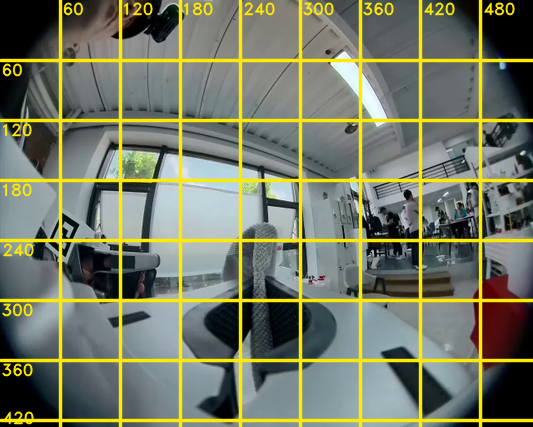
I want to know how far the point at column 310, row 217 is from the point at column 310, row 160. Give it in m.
1.31
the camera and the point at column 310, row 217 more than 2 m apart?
yes
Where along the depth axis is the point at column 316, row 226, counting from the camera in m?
2.28
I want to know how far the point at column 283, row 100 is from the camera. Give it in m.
1.30
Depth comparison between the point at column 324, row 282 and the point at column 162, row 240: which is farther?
point at column 324, row 282
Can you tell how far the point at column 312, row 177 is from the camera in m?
2.69
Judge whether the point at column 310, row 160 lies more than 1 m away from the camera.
yes
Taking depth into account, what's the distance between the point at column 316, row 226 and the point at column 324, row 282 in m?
1.00
